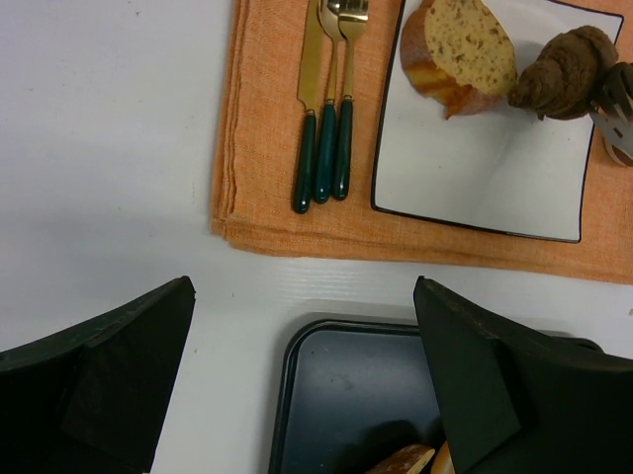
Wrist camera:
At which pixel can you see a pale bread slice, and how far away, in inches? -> 465,44, 12 inches
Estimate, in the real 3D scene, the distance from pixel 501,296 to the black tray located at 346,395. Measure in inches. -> Roughly 7 inches.
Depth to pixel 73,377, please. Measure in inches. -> Roughly 3 inches.
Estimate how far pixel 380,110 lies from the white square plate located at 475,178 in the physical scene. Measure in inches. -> Roughly 4 inches.
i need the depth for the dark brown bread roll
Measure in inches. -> Roughly 12 inches.
